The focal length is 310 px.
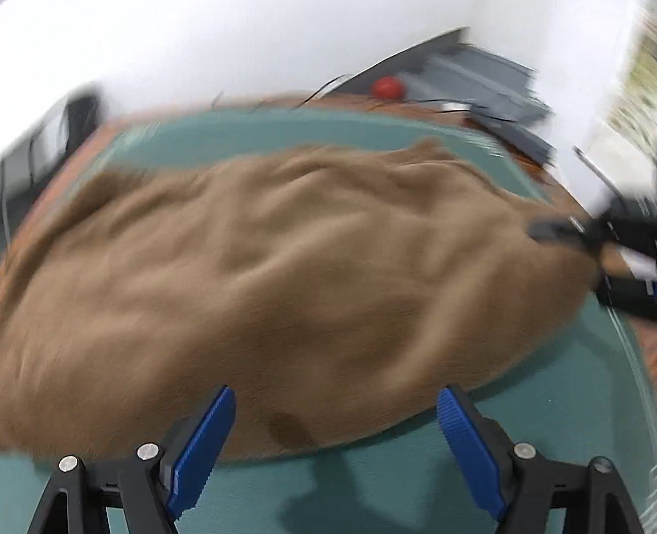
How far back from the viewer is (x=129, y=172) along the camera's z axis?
0.857 ft

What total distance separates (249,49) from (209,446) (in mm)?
1830

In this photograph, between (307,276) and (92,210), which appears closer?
(307,276)

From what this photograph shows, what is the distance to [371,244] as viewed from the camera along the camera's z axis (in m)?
0.201

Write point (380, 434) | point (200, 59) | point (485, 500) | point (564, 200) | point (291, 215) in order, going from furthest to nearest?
point (200, 59) → point (564, 200) → point (291, 215) → point (380, 434) → point (485, 500)

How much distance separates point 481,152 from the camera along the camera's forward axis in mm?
476

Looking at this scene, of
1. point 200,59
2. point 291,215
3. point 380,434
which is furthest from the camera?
point 200,59

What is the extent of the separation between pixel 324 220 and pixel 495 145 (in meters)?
0.499

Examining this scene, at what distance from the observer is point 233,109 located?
20.62 inches

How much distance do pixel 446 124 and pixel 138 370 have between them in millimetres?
653

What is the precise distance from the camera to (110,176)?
0.248 metres

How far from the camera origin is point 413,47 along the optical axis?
4.889 feet

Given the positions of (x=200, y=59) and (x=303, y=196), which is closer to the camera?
(x=303, y=196)

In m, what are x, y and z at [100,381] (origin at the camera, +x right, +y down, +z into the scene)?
(-0.126, 0.057, 0.127)

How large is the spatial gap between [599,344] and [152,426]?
35.9 cm

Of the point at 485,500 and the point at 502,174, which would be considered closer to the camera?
the point at 485,500

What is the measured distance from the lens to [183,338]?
0.494ft

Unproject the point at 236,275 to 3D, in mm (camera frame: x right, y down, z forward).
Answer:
(-55, 4, 179)

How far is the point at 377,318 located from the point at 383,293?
1.7 cm

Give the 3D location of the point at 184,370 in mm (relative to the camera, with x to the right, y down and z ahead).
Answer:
(-75, 52, 141)

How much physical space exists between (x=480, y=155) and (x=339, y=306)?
453 millimetres

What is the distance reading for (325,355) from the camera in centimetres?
15.6

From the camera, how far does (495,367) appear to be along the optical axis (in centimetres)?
16.0
